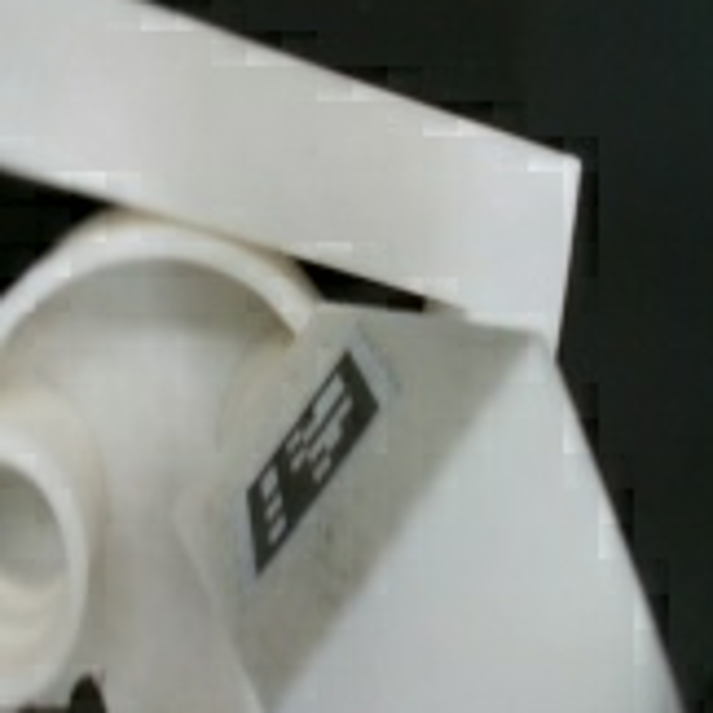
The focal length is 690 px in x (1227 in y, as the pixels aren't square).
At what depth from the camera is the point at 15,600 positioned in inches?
6.07

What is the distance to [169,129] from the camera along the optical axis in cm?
12.4

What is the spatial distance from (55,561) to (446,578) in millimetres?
115

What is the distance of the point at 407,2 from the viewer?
0.517ft

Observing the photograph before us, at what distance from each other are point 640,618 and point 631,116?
4.39 inches

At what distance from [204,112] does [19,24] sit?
31 mm

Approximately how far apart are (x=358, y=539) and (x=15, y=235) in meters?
0.11

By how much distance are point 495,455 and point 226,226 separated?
0.235 ft

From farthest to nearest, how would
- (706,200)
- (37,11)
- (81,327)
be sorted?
1. (706,200)
2. (81,327)
3. (37,11)

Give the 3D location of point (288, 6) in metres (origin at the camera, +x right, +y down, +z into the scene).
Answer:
(-0.015, -0.043, 0.153)

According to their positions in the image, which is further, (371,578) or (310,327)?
(310,327)

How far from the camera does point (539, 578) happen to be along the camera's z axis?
7.4cm

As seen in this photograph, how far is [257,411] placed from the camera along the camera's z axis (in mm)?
134

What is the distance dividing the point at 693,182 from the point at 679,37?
0.069 feet

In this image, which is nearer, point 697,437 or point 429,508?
point 429,508

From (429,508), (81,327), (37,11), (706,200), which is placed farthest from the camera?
(706,200)

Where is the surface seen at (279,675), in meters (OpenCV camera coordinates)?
(-0.008, 0.019, 0.074)

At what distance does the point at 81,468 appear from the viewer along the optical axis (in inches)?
5.80

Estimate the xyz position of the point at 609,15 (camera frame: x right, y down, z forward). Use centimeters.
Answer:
(6.0, -4.6, 16.7)

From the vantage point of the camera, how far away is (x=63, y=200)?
0.15 metres

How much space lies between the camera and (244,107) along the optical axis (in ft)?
0.41

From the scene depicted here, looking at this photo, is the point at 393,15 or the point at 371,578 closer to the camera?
the point at 371,578

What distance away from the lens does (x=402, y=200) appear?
134 mm
